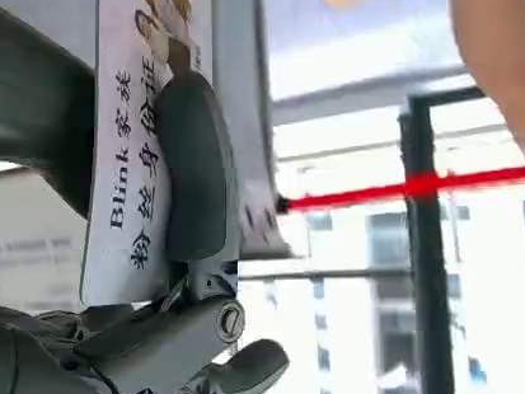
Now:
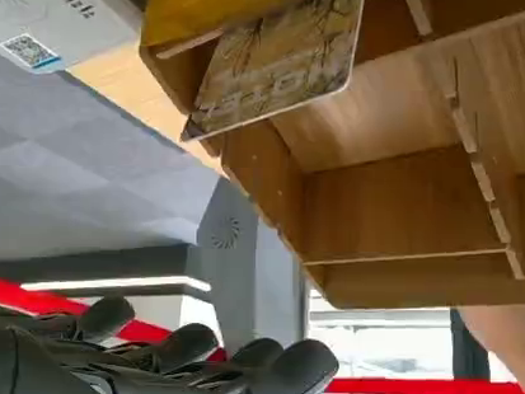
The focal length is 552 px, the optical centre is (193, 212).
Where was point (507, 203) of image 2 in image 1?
out of view
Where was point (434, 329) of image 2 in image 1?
[377, 157]
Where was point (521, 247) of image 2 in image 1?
out of view
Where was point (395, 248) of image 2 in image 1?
out of view
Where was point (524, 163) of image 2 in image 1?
out of view
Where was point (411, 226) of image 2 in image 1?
out of view
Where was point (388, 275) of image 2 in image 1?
out of view
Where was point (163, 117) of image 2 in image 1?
out of view
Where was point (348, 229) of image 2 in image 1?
out of view
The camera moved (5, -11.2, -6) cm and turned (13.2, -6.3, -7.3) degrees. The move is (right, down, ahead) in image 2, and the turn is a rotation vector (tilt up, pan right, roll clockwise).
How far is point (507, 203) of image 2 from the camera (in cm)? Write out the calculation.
Match in image 1: out of view, so can't triangulate
Estimated depth ≈ 22.9 cm
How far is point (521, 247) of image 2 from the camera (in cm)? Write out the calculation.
Match in image 1: out of view, so can't triangulate
Estimated depth ≈ 24.1 cm
